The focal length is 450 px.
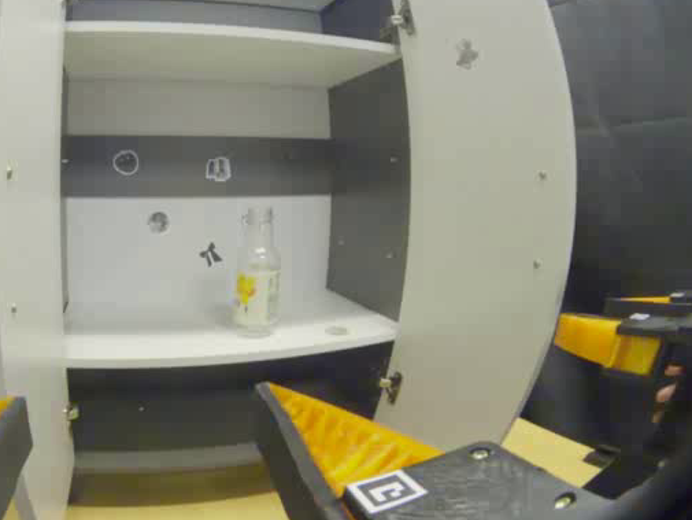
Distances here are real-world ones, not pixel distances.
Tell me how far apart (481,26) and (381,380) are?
600 mm

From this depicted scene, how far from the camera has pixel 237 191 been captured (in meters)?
0.80

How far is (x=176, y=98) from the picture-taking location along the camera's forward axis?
711mm

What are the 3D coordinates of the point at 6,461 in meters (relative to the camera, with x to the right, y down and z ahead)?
(-0.096, 0.084, 0.100)

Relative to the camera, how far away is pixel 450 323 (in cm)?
62.7

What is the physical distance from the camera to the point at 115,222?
70.4 cm

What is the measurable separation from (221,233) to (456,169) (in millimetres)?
456

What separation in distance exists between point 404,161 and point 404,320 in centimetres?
28.1

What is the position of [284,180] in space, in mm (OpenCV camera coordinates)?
(-119, -176, 843)

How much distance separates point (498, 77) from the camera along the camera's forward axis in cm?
48.5

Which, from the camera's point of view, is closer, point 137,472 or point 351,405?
point 137,472

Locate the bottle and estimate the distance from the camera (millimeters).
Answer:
(258, 273), 625 millimeters

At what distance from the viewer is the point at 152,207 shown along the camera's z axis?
2.399 ft

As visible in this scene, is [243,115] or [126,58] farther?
[243,115]

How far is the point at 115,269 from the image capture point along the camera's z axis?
28.42 inches

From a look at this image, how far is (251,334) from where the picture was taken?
66.5 cm

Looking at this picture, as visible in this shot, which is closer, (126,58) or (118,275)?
(126,58)

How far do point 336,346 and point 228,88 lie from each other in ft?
1.84
